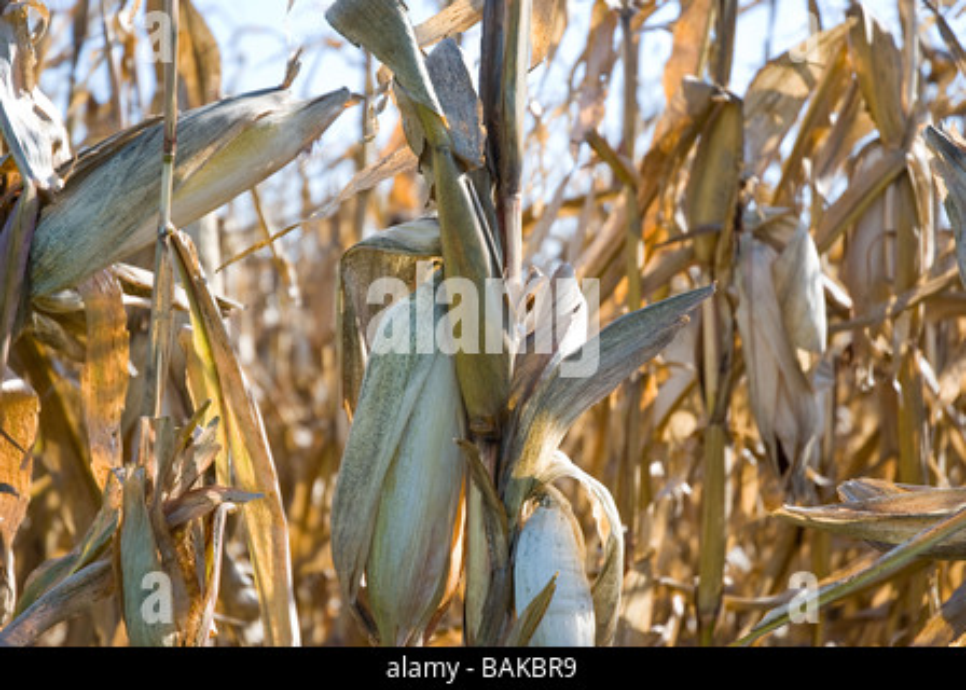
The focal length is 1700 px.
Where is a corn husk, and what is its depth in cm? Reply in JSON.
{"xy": [402, 479], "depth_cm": 106.0}
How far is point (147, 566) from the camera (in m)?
1.073
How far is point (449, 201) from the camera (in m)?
1.023
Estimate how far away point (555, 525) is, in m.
1.044
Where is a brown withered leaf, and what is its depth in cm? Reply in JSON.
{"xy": [104, 371], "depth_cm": 123.4}
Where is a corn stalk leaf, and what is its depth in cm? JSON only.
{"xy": [242, 453], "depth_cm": 118.4}
